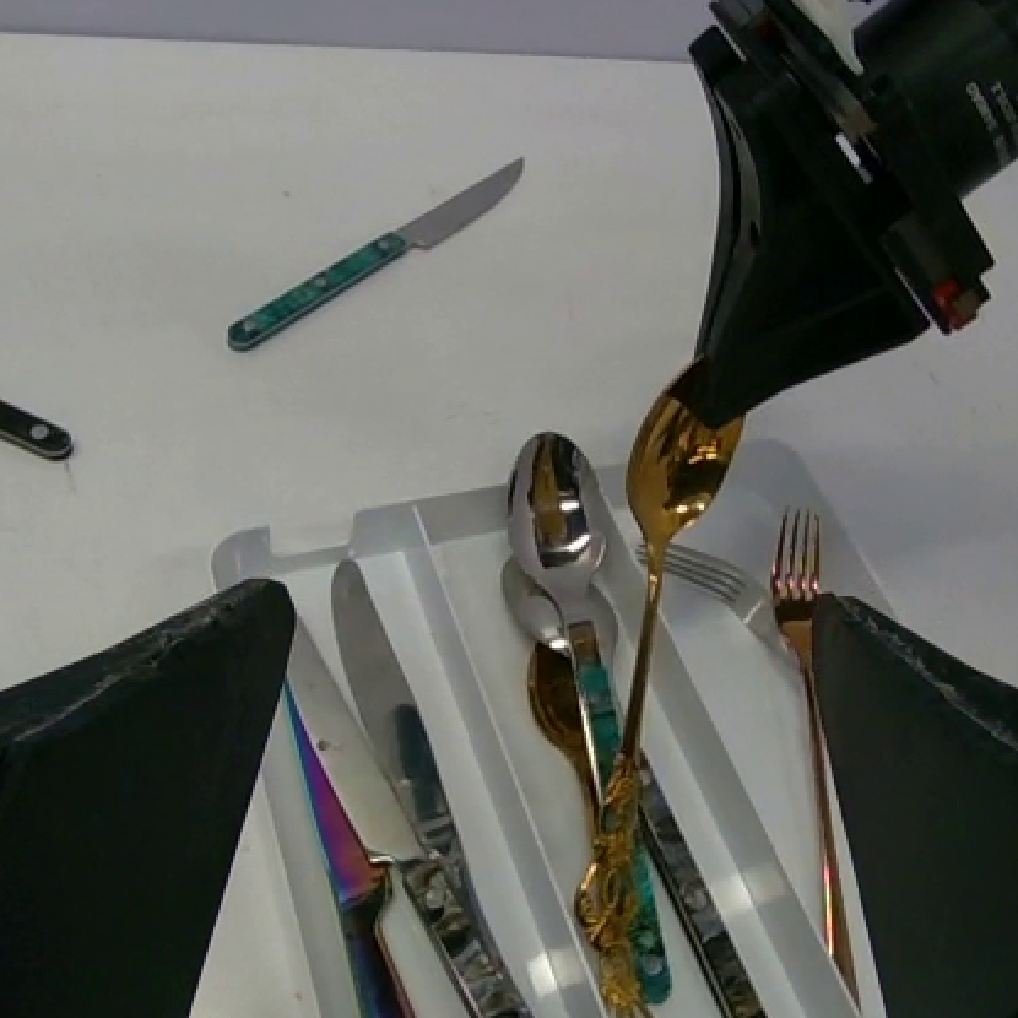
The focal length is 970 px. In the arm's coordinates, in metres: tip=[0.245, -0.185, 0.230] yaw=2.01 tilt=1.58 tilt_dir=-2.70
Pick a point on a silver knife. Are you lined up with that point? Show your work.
Silver knife: pixel (388, 766)
Where the gripper would land if lowered straight down: (371, 963)
Offset right in the image ≈ -0.003 m
Offset up in the image ≈ 0.066 m
Image right, in the arm's axes = (cos(yaw), sin(yaw)) = (cos(2.01), sin(2.01)) = (-0.425, 0.905)
Image up, in the arm's axes = (-sin(yaw), cos(yaw)) = (-0.905, -0.425)
Move = offset right · image right + offset up · image up = -0.003 · (-0.425, 0.905) + 0.066 · (-0.905, -0.425) = (-0.058, -0.031) m
Goal = tip + move = (0.245, -0.185) + (-0.058, -0.031) = (0.187, -0.216) m
Length of the move = √((-0.058)² + (-0.031)²) = 0.066 m
Lined up (within 0.02 m)? 0.066 ≥ 0.02, so no
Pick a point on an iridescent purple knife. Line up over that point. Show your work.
Iridescent purple knife: pixel (344, 901)
Where the gripper would land if lowered straight down: (371, 963)
Offset right in the image ≈ -0.011 m
Offset up in the image ≈ 0.017 m
Image right, in the arm's axes = (cos(yaw), sin(yaw)) = (cos(2.01), sin(2.01)) = (-0.425, 0.905)
Image up, in the arm's axes = (-sin(yaw), cos(yaw)) = (-0.905, -0.425)
Move = offset right · image right + offset up · image up = -0.011 · (-0.425, 0.905) + 0.017 · (-0.905, -0.425) = (-0.011, -0.017) m
Goal = tip + move = (0.245, -0.185) + (-0.011, -0.017) = (0.234, -0.202) m
Length of the move = √((-0.011)² + (-0.017)²) = 0.02025 m
Lined up before moving (within 0.02 m)? 0.02025 ≥ 0.02, so no
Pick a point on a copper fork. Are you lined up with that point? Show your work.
Copper fork: pixel (796, 604)
Where the gripper would land if lowered straight down: (371, 963)
Offset right in the image ≈ 0.156 m
Offset up in the image ≈ 0.150 m
Image right, in the arm's axes = (cos(yaw), sin(yaw)) = (cos(2.01), sin(2.01)) = (-0.425, 0.905)
Image up, in the arm's axes = (-sin(yaw), cos(yaw)) = (-0.905, -0.425)
Move = offset right · image right + offset up · image up = 0.156 · (-0.425, 0.905) + 0.150 · (-0.905, -0.425) = (-0.202, 0.077) m
Goal = tip + move = (0.245, -0.185) + (-0.202, 0.077) = (0.043, -0.108) m
Length of the move = √((-0.202)² + 0.077²) = 0.216 m
Lined up (within 0.02 m)? 0.216 ≥ 0.02, so no
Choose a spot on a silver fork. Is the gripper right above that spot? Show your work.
Silver fork: pixel (710, 572)
Where the gripper would land if lowered straight down: (371, 963)
Offset right in the image ≈ 0.125 m
Offset up in the image ≈ 0.172 m
Image right, in the arm's axes = (cos(yaw), sin(yaw)) = (cos(2.01), sin(2.01)) = (-0.425, 0.905)
Image up, in the arm's axes = (-sin(yaw), cos(yaw)) = (-0.905, -0.425)
Move = offset right · image right + offset up · image up = 0.125 · (-0.425, 0.905) + 0.172 · (-0.905, -0.425) = (-0.209, 0.040) m
Goal = tip + move = (0.245, -0.185) + (-0.209, 0.040) = (0.036, -0.145) m
Length of the move = √((-0.209)² + 0.040²) = 0.213 m
Lined up (within 0.02 m)? 0.213 ≥ 0.02, so no
